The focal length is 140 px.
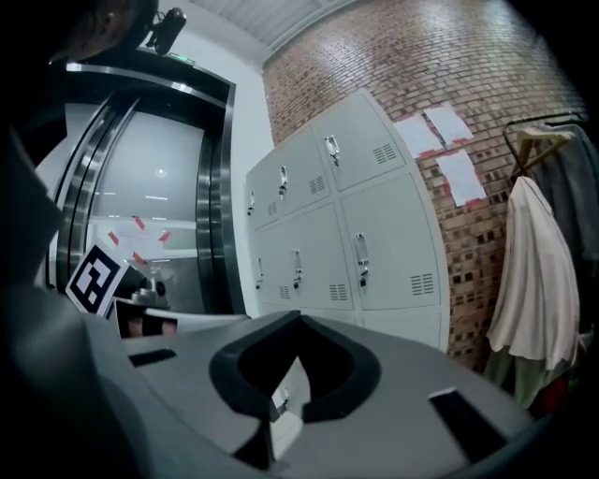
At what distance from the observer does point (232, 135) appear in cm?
97.4

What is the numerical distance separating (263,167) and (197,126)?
894mm

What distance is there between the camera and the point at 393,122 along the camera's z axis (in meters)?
0.680

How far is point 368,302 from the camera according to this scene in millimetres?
434

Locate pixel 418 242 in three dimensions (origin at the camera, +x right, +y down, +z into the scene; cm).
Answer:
(35.3, 1.6, 34.8)

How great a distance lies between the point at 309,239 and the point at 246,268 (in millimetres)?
466

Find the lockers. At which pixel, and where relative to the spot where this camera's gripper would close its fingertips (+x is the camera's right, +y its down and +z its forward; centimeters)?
[347, 235], offset (17.8, -6.0, 38.4)

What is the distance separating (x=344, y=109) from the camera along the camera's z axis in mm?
482

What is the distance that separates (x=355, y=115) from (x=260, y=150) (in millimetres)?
1013

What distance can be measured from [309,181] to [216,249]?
2.173 ft

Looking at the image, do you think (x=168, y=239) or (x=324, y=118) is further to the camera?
(x=168, y=239)

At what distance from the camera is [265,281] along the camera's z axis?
0.767m

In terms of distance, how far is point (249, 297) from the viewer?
778 mm

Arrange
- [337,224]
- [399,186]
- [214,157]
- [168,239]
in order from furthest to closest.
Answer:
[214,157], [168,239], [337,224], [399,186]

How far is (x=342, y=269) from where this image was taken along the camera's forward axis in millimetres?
500

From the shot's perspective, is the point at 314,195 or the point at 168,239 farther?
the point at 168,239

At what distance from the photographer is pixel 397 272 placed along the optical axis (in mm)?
384

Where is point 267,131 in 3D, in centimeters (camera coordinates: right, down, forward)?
(-37.4, -121.2, 137.5)
